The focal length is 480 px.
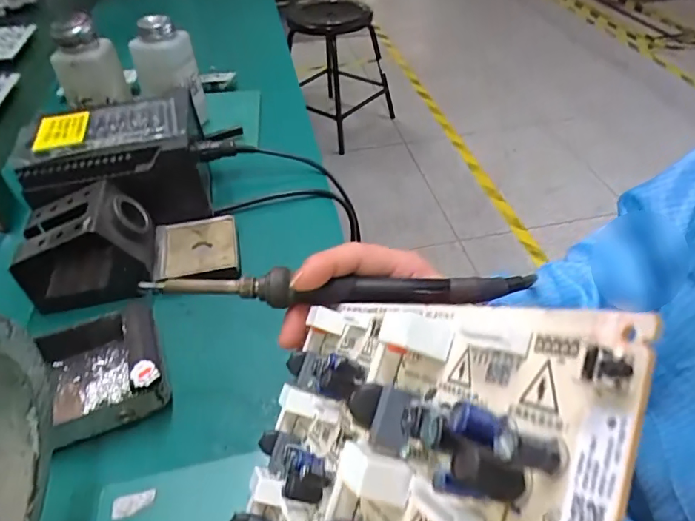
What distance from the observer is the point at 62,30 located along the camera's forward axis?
47.3 cm

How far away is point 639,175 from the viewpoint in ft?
5.778

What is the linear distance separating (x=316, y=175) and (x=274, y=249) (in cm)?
9.1

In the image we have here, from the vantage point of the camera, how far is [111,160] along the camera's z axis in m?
0.392

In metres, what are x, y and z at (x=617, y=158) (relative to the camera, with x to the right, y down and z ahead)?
(0.992, -0.377, 1.764)

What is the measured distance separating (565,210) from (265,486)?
5.361ft

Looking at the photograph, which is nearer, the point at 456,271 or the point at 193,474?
the point at 193,474

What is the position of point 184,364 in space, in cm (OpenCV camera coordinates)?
(-11.7, 7.5, 34.4)

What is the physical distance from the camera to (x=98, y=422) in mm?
300

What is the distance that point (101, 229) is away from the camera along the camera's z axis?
352mm

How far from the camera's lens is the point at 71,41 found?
1.579ft

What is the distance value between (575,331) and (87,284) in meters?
0.417

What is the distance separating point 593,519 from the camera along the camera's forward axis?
8.2 centimetres

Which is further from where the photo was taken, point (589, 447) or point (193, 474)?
point (193, 474)

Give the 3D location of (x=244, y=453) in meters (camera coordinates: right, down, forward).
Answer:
(-0.064, 0.120, 0.300)

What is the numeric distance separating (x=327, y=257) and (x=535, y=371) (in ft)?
0.536

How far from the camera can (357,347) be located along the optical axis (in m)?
0.213

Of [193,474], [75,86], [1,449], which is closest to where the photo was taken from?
[1,449]

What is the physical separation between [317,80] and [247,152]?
5.560ft

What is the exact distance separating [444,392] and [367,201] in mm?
1396

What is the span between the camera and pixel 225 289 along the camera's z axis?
10.56 inches

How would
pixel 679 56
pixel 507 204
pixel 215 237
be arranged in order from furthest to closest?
pixel 679 56 > pixel 507 204 > pixel 215 237

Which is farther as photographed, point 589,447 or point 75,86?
point 75,86
